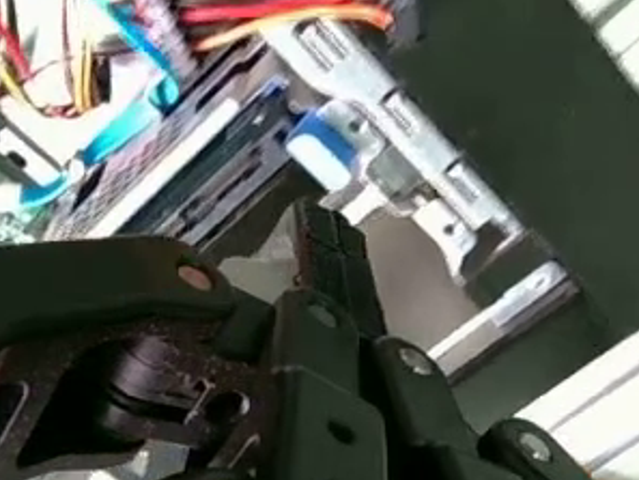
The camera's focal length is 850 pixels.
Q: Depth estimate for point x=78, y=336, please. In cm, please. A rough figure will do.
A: 10 cm
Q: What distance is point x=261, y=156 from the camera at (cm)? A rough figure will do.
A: 20 cm
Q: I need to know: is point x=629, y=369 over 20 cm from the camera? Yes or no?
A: yes
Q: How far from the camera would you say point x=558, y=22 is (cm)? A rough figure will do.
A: 18 cm
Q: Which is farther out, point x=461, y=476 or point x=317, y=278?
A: point x=317, y=278
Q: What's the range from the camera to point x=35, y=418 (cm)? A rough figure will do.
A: 10 cm
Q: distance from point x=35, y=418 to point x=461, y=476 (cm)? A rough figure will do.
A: 5 cm
